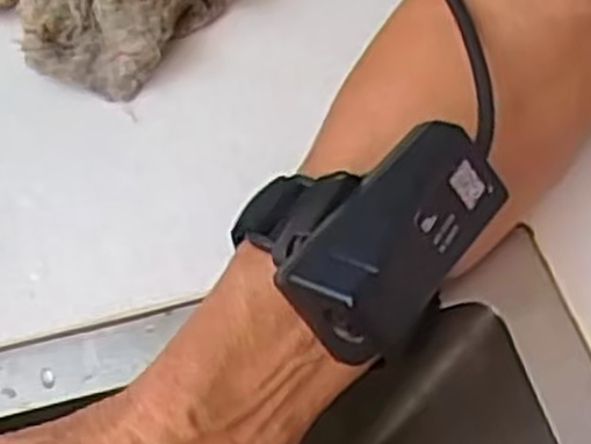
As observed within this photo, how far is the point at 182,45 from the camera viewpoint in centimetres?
35.9

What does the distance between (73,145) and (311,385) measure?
13.0 centimetres

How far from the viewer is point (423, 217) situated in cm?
24.6

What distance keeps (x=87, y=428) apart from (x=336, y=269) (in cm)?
8.7

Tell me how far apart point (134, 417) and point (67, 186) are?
0.108m

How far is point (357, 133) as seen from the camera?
302 millimetres

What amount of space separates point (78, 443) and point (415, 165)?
12.3 cm

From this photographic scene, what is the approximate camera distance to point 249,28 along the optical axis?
0.376 m

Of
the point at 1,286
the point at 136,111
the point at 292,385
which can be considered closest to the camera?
the point at 292,385

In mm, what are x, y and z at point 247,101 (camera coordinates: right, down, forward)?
(-20, -48, 359)

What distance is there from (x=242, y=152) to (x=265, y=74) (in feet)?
0.129

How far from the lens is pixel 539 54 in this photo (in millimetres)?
314

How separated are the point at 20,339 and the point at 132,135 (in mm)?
90

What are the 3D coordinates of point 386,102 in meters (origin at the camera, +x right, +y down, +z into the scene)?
(0.028, -0.039, 0.302)

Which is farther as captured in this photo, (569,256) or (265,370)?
(569,256)

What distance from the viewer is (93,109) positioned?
1.131 feet

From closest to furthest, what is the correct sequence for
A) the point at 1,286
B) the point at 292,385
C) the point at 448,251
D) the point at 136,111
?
the point at 448,251
the point at 292,385
the point at 1,286
the point at 136,111

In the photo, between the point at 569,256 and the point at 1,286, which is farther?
the point at 569,256

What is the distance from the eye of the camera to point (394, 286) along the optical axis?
23.4cm

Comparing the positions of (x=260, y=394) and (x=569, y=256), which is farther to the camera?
(x=569, y=256)

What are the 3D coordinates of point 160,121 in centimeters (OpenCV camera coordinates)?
(-5.2, -3.9, 34.3)

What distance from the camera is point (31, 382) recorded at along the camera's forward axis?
0.296 meters

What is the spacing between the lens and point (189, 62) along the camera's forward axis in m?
0.357
